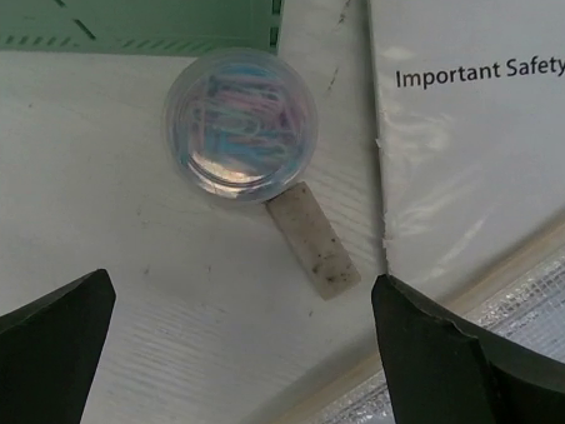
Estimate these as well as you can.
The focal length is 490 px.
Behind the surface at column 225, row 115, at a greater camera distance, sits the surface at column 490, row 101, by 3.6 cm.
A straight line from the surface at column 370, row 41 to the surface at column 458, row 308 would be 13.3 cm long.
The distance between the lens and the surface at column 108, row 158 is 23.3 cm.
